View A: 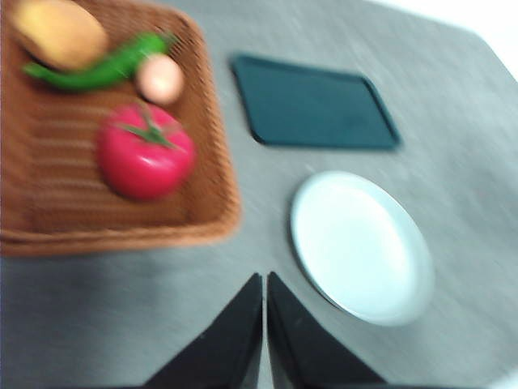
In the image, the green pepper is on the left.
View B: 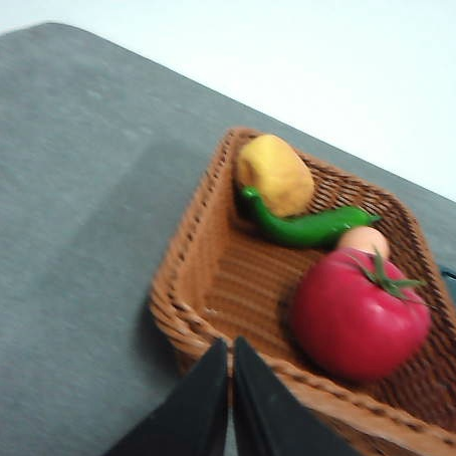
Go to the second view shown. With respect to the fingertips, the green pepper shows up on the right side of the frame.
